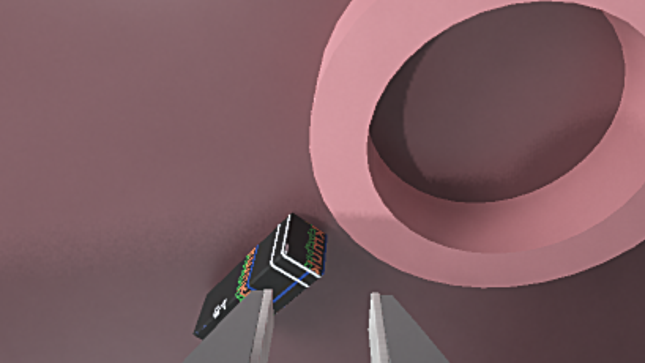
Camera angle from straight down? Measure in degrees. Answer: roughly 37 degrees
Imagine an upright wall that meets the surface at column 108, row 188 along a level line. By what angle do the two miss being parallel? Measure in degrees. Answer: roughly 90 degrees
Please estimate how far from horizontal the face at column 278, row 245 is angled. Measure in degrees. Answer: roughly 89 degrees
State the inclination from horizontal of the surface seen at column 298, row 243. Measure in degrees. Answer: roughly 90 degrees
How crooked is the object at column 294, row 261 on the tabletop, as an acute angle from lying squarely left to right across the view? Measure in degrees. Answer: roughly 51 degrees
